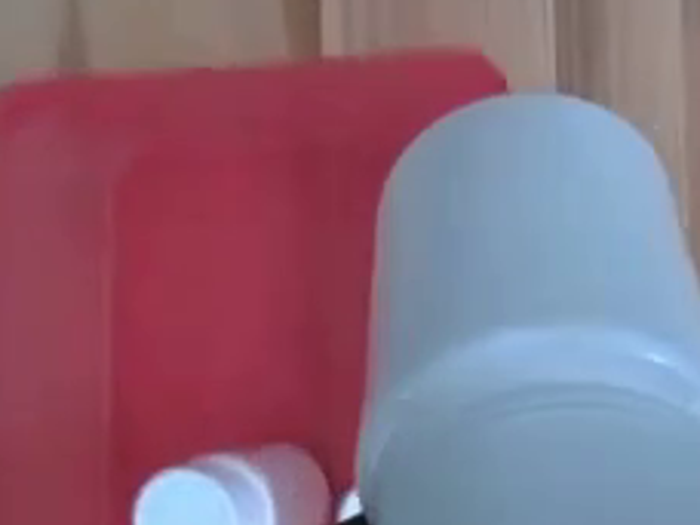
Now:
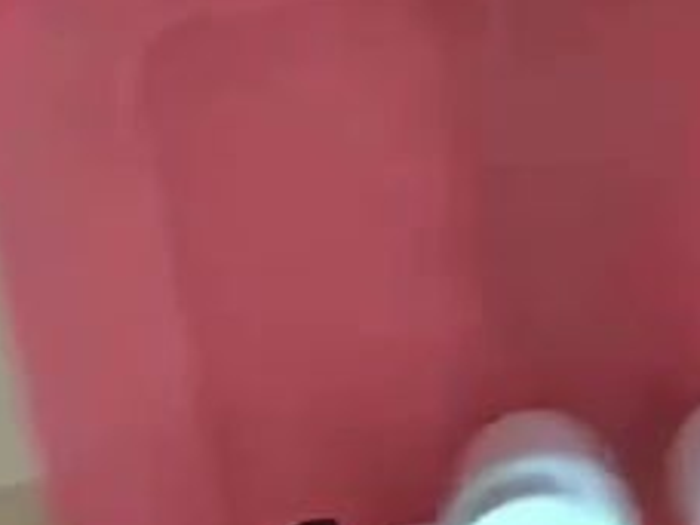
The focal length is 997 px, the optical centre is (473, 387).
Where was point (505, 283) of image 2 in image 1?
[313, 350]
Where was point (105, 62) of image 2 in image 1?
[103, 171]
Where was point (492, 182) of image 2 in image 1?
[316, 282]
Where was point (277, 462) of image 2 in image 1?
[153, 445]
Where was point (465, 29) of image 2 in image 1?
[315, 181]
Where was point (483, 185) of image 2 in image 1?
[310, 283]
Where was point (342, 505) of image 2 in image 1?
hidden
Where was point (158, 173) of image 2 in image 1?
[119, 244]
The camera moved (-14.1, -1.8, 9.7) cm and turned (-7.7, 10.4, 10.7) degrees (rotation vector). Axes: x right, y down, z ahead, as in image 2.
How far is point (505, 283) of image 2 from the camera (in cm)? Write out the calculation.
In image 1: (313, 350)
Lens distortion: small
Without the rotation = (313, 350) rotated by (7.7, -10.4, -10.7) degrees = (100, 260)
Shift in x = 100 - 505 = -405 px
Pixels from centre = 100 - 473 = -373 px
Depth = (focal length · move right - pixels from centre · move ahead) / shift = (997 · (-14.1) - (-373) · 9.7) / (-405) = (-14057.7 - (-3618.1)) / (-405) = -10439.6 / (-405) = 25.8 cm
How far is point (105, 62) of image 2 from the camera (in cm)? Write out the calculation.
In image 1: (103, 171)
Lens distortion: small
Without the rotation = (103, 171) rotated by (7.7, -10.4, -10.7) degrees = (-192, 100)
Shift in x = -192 - 105 = -297 px
Pixels from centre = -192 - 473 = -665 px
Depth = (focal length · move right - pixels from centre · move ahead) / shift = (997 · (-14.1) - (-665) · 9.7) / (-297) = (-14057.7 - (-6450.5)) / (-297) = -7607.2 / (-297) = 25.6 cm
